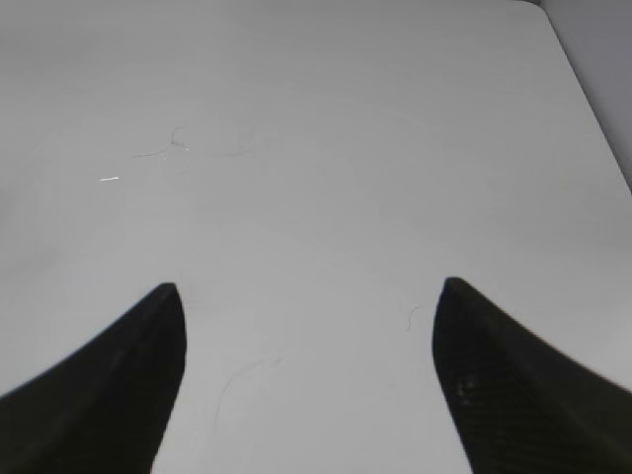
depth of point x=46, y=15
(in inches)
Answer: 22.4
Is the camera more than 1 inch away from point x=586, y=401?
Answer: Yes.
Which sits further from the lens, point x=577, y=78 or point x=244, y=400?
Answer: point x=577, y=78
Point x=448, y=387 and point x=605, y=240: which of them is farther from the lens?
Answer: point x=605, y=240
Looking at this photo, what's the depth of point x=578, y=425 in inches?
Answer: 2.5
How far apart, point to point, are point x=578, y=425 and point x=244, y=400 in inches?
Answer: 10.7
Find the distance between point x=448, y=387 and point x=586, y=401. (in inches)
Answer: 1.7
